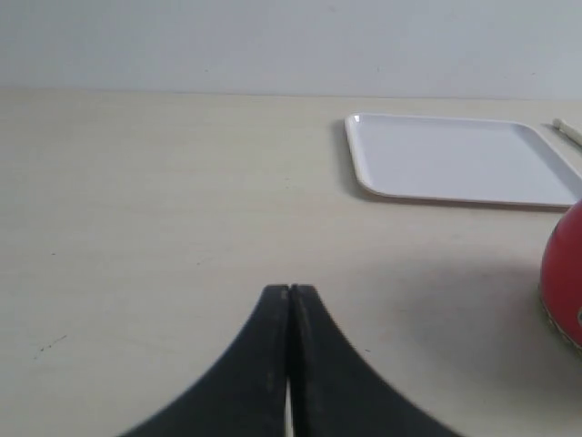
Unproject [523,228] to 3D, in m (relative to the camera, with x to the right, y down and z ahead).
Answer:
(0.230, 0.029, 0.444)

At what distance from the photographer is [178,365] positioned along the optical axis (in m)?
0.30

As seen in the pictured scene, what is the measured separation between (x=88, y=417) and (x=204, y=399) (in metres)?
0.25

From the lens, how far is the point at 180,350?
30.6 cm

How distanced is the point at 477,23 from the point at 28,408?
679mm

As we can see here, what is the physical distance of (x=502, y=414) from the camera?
0.28 meters

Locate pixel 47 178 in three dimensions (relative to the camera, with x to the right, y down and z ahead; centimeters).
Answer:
(-24.5, -2.0, 45.8)

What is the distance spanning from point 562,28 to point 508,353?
1.811 feet

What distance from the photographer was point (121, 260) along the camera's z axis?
371 mm

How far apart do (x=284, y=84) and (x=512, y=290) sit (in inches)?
16.78

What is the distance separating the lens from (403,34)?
642mm

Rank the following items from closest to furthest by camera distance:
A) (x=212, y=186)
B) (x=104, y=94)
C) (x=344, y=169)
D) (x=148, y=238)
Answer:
1. (x=148, y=238)
2. (x=212, y=186)
3. (x=344, y=169)
4. (x=104, y=94)

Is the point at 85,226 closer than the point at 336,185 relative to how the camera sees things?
Yes

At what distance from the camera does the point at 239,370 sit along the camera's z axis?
0.248ft

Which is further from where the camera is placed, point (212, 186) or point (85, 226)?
point (212, 186)

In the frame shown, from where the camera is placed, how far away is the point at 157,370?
29.4 centimetres

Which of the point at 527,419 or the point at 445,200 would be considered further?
the point at 445,200

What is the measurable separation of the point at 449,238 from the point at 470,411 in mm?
173

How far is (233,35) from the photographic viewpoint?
61.4 cm

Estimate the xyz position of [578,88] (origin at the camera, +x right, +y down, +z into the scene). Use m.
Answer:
(0.465, -0.176, 0.727)

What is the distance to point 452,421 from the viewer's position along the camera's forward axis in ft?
0.92

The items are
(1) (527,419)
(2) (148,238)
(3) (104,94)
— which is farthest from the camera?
(3) (104,94)

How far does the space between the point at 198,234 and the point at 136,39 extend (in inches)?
13.31
